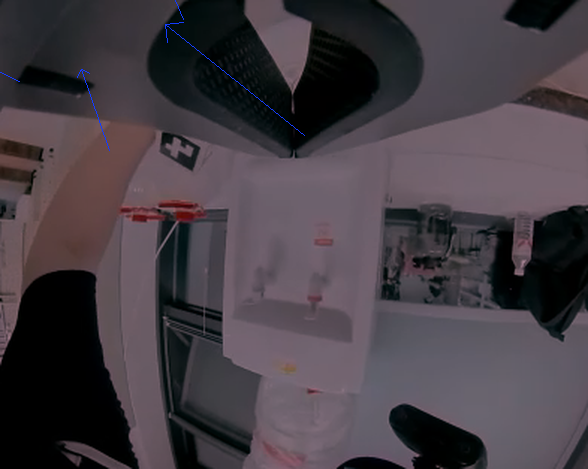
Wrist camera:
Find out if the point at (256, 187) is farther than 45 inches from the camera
no
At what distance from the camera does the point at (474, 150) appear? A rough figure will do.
approximately 22 inches
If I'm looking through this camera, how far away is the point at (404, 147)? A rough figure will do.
approximately 25 inches
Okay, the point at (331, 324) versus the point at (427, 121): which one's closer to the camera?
the point at (427, 121)
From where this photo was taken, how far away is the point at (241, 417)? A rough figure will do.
approximately 46 inches
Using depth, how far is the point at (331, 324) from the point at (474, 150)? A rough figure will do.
approximately 26 inches
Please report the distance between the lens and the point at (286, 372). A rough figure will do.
approximately 16 inches
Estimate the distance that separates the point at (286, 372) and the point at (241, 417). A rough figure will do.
approximately 49 inches
